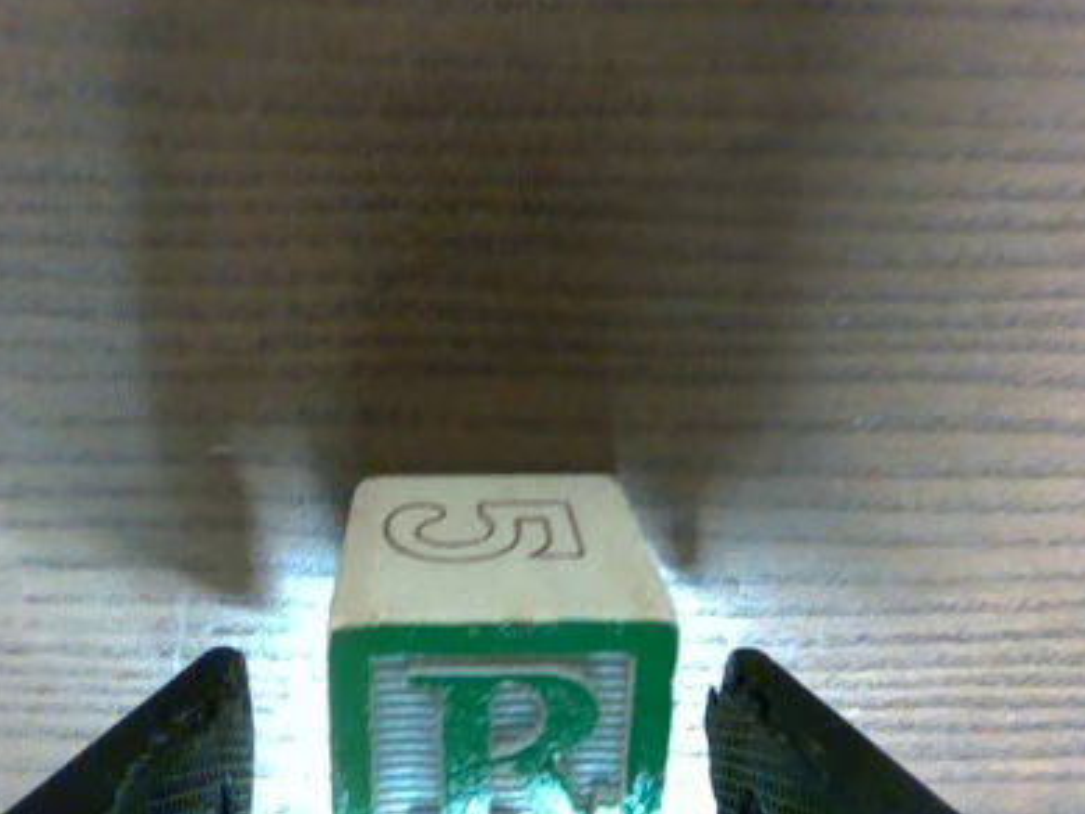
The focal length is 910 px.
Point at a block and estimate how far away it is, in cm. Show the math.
Location: (503, 650)
Endpoints: (330, 676), (670, 676)
Span in pixels = 670 - 330 = 340 px
Real span ≈ 2.8 cm
Distance from the camera = focal length × real span / span in pixels = 910 × 2.8 / 340 = 7.5 cm
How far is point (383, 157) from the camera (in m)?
0.092
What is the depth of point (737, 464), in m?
0.104
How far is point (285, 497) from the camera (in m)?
0.103
